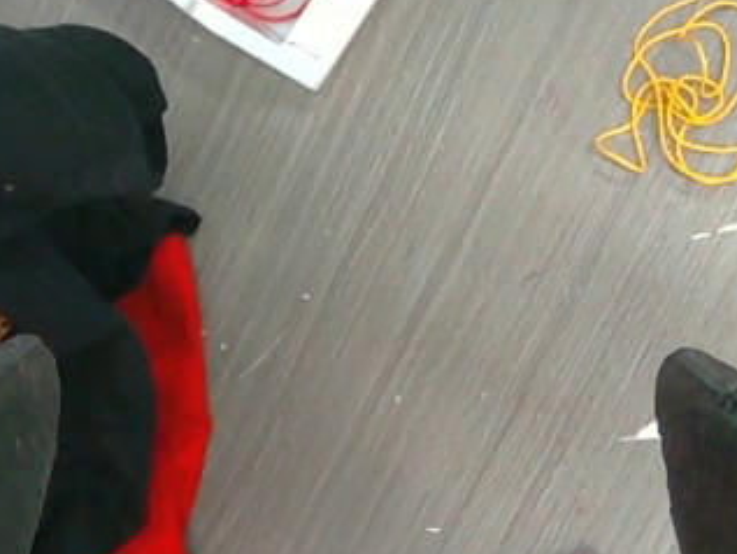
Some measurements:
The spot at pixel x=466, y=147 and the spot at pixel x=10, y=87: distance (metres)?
Roughly 0.28 m.

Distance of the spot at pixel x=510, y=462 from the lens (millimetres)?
Roughly 516 mm.

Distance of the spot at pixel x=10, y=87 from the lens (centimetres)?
Roughly 28 cm.

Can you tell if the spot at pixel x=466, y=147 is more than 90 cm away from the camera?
No.

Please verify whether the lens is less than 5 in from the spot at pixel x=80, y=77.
No.

